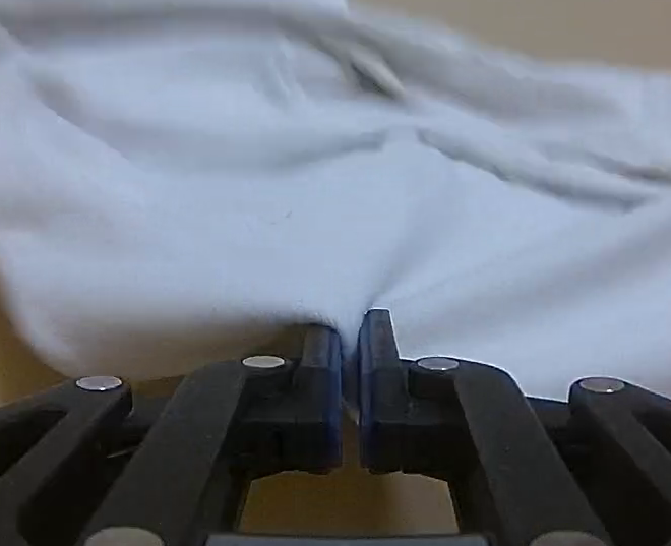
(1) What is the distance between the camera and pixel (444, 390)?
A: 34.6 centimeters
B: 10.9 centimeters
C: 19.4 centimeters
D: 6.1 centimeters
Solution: B
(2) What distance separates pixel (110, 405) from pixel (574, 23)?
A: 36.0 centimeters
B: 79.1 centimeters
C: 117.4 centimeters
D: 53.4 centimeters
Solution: D
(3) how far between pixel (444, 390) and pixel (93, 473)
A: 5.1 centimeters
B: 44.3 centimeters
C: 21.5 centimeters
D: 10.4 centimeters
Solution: A
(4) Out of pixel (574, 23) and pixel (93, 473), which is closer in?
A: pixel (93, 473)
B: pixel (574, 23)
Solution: A
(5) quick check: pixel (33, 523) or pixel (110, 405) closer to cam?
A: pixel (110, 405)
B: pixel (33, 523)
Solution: B
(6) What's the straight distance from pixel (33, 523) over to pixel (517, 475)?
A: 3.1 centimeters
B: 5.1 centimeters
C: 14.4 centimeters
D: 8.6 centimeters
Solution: B
